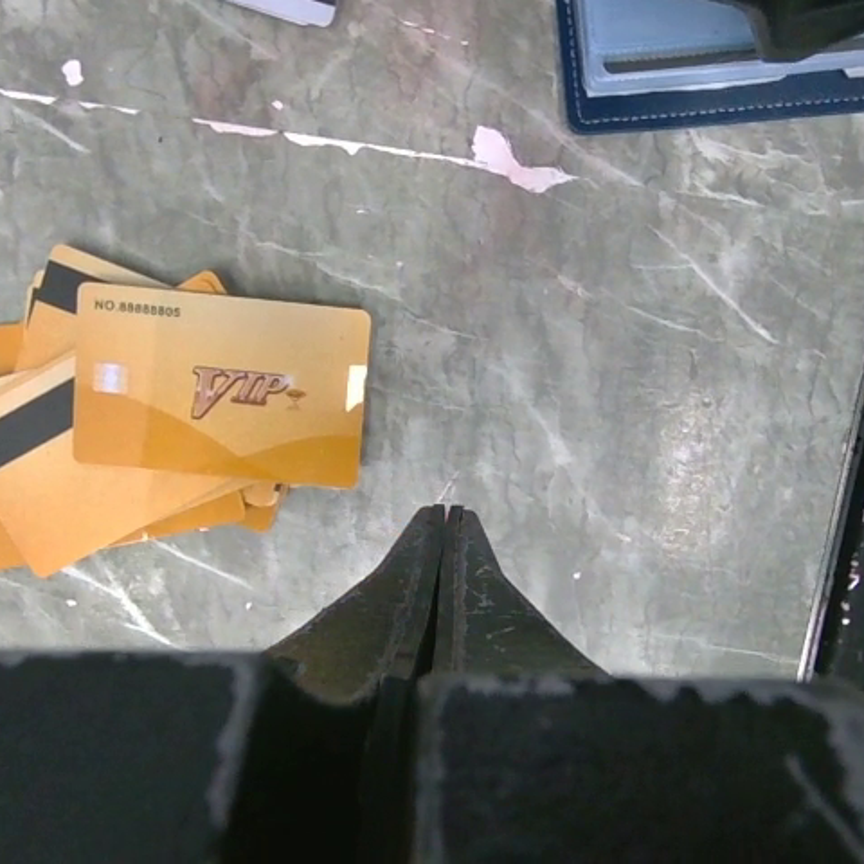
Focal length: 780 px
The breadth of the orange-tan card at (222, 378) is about 52 mm.
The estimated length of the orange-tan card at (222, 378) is 84 mm.
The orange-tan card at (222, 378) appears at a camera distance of 230 mm.
